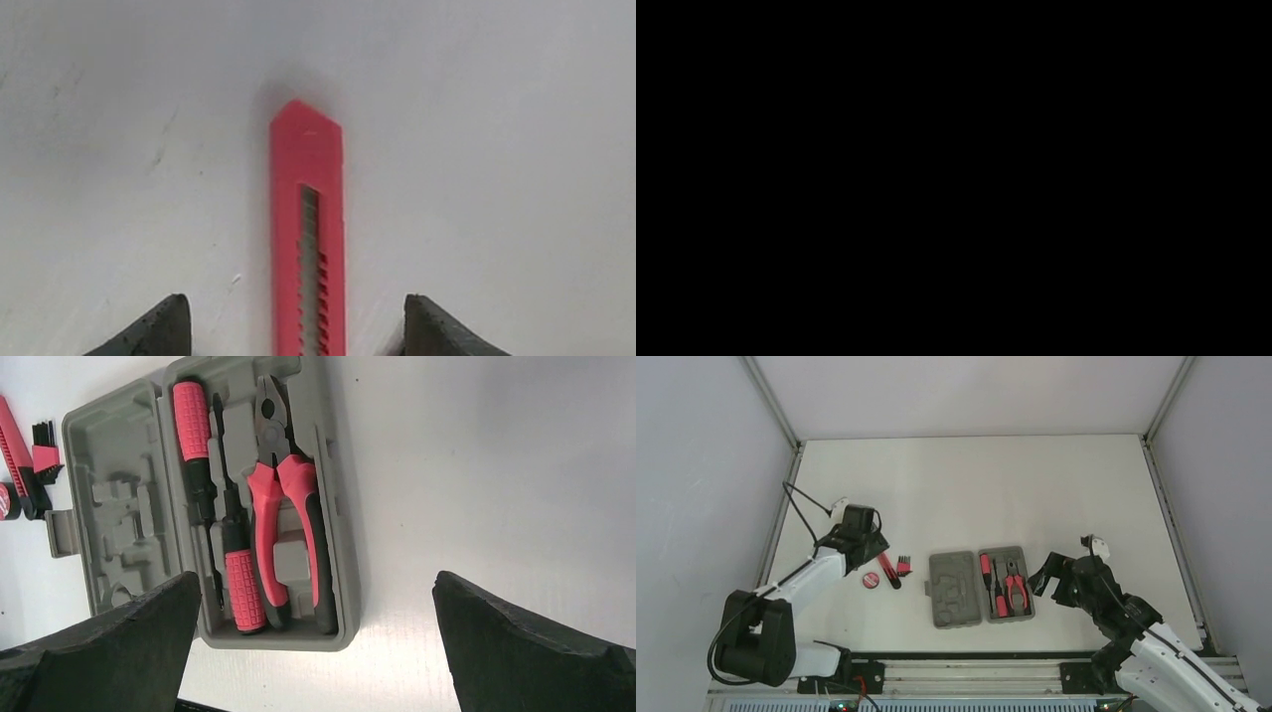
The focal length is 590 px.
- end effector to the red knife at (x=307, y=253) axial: 3.8cm.
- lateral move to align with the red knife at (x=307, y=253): Right: 0.3cm.
